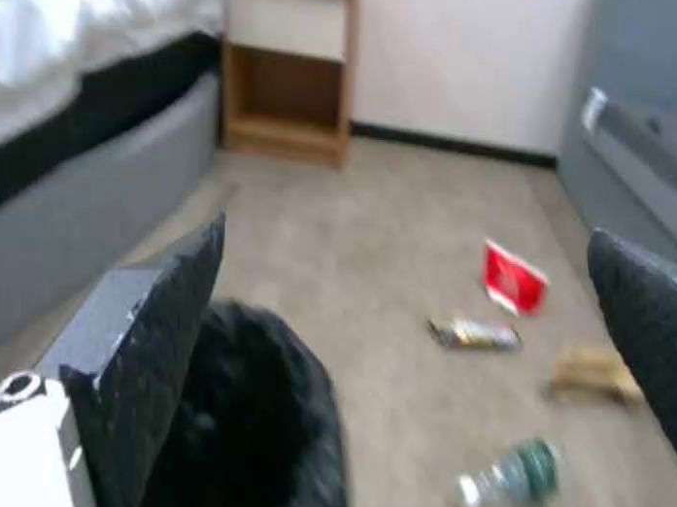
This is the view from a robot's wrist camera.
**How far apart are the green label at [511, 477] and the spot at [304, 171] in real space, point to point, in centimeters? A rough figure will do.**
105

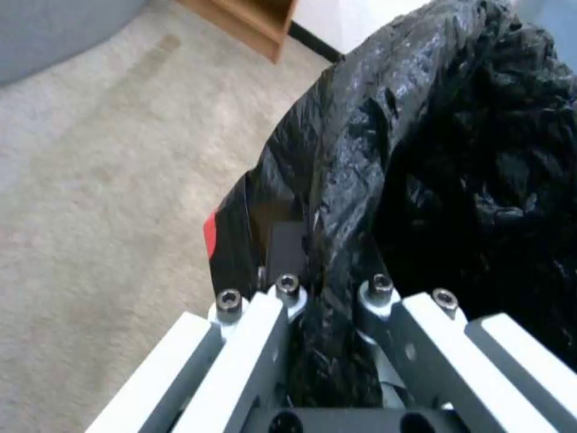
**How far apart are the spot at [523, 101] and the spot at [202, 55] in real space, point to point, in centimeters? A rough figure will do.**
82

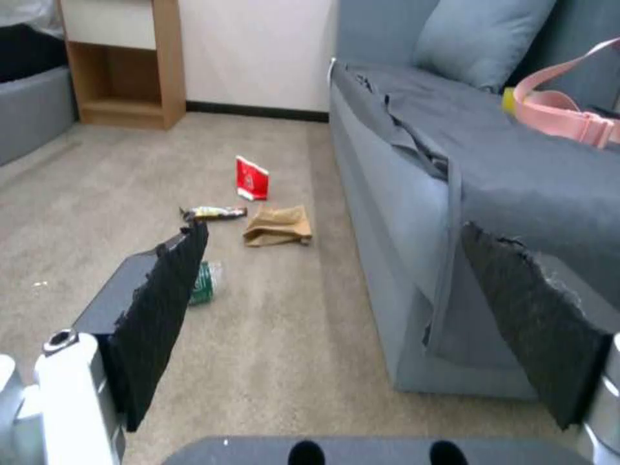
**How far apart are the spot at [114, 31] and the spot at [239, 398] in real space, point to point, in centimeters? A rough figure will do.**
140

